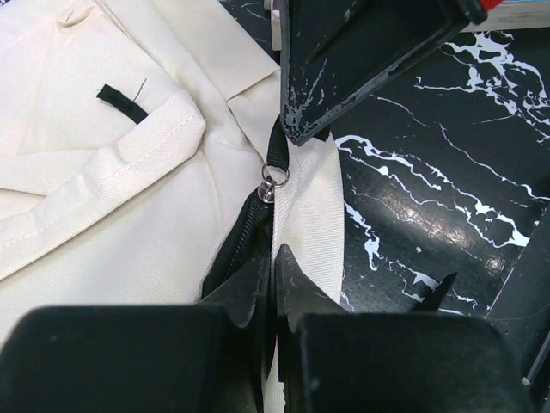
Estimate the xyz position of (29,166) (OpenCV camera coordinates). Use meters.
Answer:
(-0.170, -0.030, 0.229)

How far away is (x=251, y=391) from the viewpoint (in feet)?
0.22

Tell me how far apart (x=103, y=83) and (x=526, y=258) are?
12.67 inches

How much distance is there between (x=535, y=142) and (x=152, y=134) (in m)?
0.27

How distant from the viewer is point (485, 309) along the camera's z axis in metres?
0.20

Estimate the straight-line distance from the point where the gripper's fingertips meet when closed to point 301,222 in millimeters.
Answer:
31

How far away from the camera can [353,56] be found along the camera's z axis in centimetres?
10.4

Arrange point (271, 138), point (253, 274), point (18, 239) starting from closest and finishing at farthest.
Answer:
point (253, 274)
point (271, 138)
point (18, 239)

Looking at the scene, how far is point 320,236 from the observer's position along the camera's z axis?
0.579 ft

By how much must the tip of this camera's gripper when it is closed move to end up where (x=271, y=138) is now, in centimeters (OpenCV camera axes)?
(0.0, -5.4, 1.2)

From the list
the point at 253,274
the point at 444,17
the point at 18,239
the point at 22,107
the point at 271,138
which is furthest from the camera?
the point at 22,107

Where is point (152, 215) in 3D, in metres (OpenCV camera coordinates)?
(-0.080, 0.004, 0.215)

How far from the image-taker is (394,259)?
0.711ft

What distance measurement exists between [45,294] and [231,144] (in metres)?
0.15

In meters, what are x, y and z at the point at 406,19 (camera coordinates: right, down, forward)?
(0.035, -0.050, 0.088)

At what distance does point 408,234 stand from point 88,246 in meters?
0.21

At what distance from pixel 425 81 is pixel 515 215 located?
4.73 inches

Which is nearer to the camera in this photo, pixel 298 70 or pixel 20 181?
pixel 298 70

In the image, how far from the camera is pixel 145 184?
0.711 feet

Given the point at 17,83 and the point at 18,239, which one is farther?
the point at 17,83

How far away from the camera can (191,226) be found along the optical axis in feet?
0.69

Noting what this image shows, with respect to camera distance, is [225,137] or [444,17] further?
[225,137]

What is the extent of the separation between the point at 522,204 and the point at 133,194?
0.26 meters

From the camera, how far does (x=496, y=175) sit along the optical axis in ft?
0.76

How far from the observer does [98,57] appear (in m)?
0.26

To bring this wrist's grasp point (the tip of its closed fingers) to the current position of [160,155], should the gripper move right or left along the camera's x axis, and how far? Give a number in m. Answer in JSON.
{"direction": "left", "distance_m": 0.074}

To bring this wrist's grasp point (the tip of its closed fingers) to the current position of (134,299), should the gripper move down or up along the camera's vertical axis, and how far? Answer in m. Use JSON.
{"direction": "down", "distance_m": 0.034}
